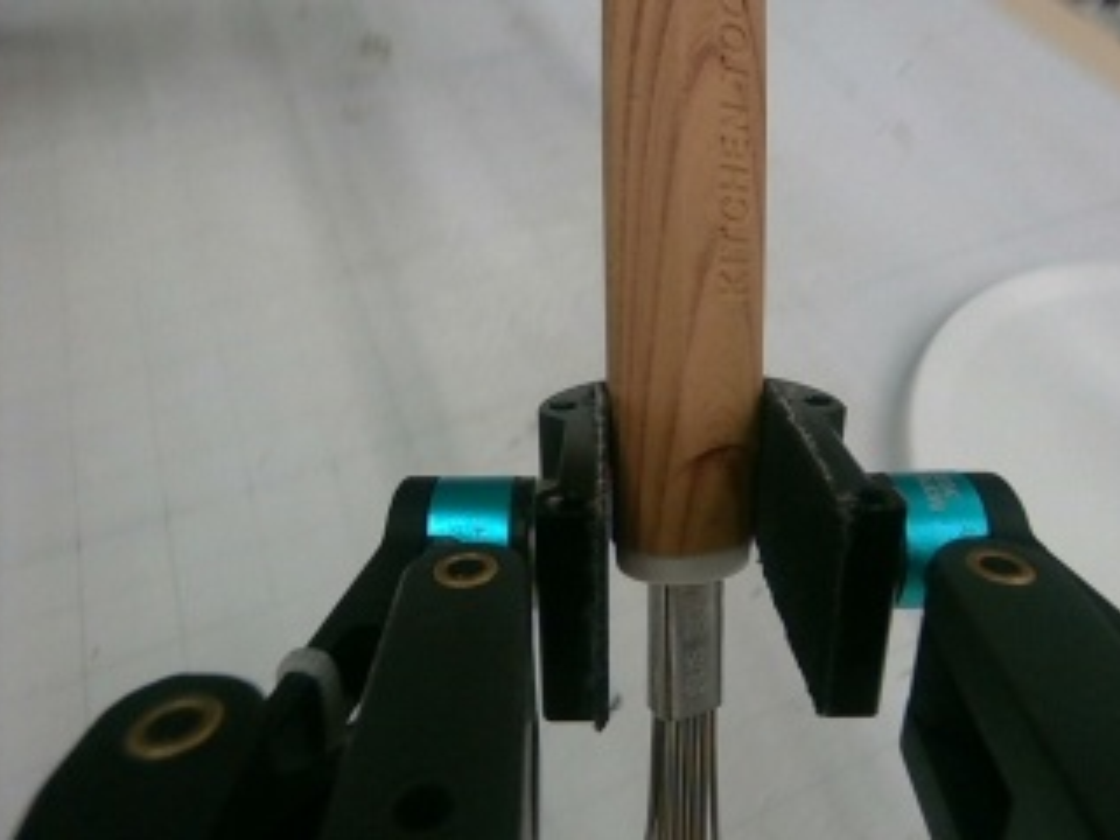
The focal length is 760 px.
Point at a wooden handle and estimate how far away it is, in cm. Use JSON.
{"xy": [684, 43], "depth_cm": 8.4}
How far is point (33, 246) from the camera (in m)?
0.280
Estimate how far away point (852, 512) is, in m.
0.072
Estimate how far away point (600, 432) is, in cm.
9.3
